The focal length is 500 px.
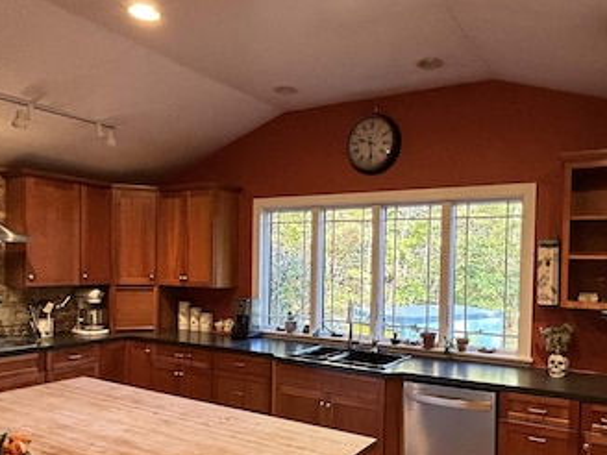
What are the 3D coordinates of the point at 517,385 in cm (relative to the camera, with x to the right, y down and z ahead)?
(126, 93, 274)

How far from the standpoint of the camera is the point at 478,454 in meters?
2.81

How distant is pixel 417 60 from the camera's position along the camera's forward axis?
337 cm

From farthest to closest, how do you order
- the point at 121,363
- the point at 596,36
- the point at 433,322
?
the point at 121,363 → the point at 433,322 → the point at 596,36

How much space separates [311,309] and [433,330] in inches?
46.2

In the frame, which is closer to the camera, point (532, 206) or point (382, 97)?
point (532, 206)

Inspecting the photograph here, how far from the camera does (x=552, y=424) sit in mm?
2611

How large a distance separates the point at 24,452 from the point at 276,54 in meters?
2.67

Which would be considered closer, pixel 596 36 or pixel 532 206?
pixel 596 36

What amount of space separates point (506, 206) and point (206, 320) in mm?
3113

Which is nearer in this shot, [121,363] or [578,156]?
[578,156]

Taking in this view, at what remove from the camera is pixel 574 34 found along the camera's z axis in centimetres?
241

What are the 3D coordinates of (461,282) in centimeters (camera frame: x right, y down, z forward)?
(121, 42, 367)

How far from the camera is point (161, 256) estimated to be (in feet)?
17.2

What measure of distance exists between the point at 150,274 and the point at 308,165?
6.43ft

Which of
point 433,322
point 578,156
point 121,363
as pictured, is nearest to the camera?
point 578,156

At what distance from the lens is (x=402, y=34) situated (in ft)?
9.90

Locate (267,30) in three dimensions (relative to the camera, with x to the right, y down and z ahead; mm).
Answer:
(-179, -1126, 3128)

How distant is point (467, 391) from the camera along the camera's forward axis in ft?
9.42

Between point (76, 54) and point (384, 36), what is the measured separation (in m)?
1.92

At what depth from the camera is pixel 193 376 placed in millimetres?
4440

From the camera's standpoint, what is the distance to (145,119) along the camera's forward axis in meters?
4.47

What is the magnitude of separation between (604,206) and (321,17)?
2090mm
